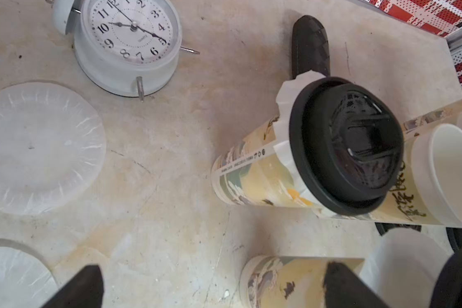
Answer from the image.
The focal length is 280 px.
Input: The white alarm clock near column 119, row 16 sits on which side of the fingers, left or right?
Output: left
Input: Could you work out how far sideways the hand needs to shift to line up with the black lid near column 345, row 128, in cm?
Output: 8.4 centimetres right
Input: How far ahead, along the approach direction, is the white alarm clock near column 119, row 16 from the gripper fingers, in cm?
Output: 24.8 centimetres
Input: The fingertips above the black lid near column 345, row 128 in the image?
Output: no
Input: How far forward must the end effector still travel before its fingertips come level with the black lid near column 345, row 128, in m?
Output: 0.094 metres
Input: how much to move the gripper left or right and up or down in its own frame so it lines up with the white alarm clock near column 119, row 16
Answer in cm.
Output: 9.9 centimetres left / 4.7 centimetres up
